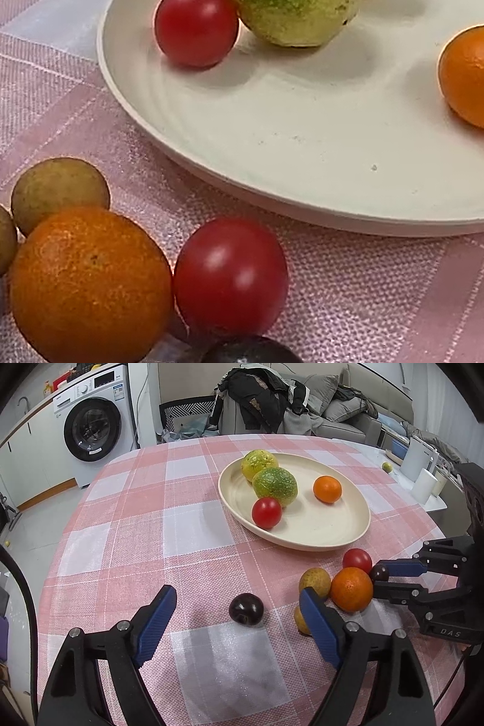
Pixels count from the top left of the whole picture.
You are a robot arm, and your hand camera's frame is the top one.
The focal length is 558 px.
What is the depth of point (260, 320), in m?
0.133
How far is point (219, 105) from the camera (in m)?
0.196
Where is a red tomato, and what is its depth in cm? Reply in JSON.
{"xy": [230, 277], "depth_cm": 13.0}
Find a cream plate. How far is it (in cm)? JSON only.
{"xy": [400, 184], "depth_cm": 17.2}
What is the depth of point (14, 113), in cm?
20.5
